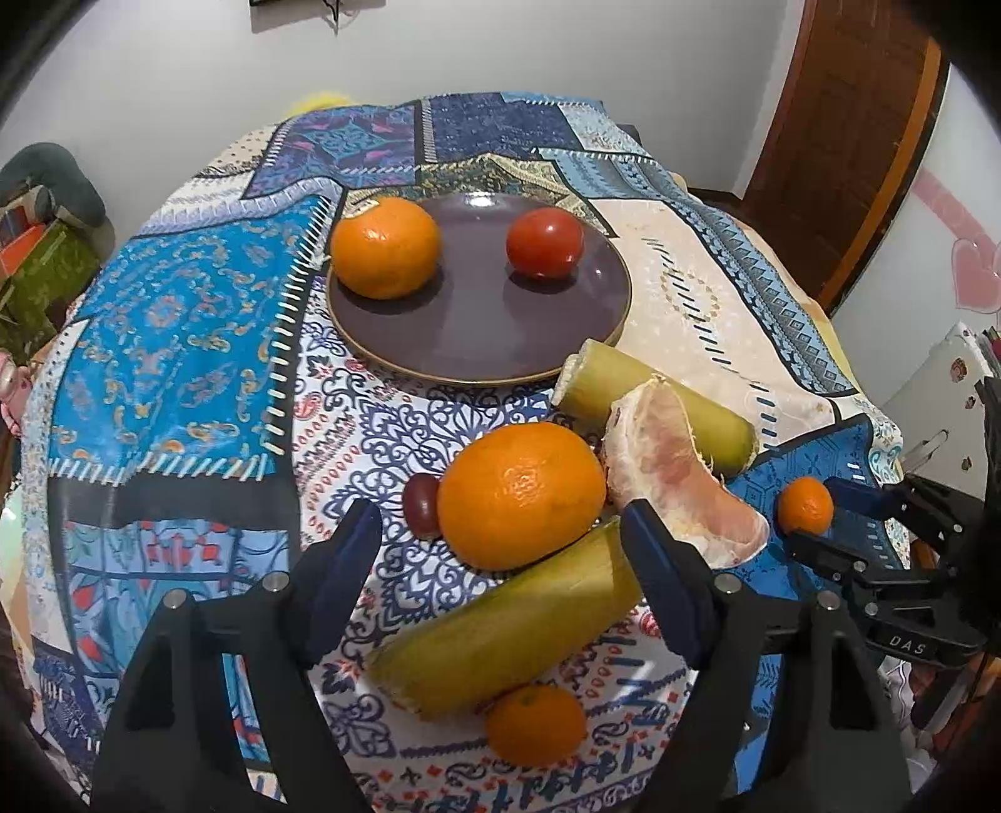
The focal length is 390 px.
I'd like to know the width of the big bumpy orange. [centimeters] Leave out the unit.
6.2
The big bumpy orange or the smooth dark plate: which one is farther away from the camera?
smooth dark plate
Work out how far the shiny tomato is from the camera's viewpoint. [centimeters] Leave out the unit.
21.8
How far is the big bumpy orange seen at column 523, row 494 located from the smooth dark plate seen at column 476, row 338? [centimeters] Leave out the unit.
11.9
